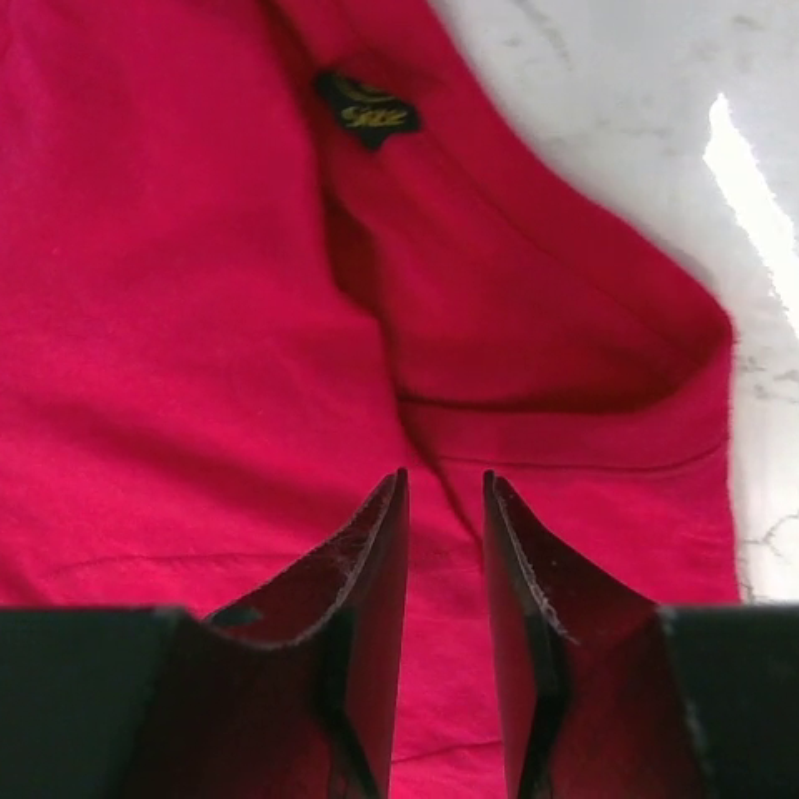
Question: From the camera's view, does the cloth located at <124, 298> sit to the right or to the left of the black neck label?
Answer: Left.

Question: As seen in the frame, should the black neck label be carried up or down to reach the cloth located at <124, 298>?
Answer: Down.

Question: Suppose the gripper extends 0.7 inches forward. Do the fingertips end up beyond the point level with the cloth located at <124, 298>? True or false?
Answer: False.

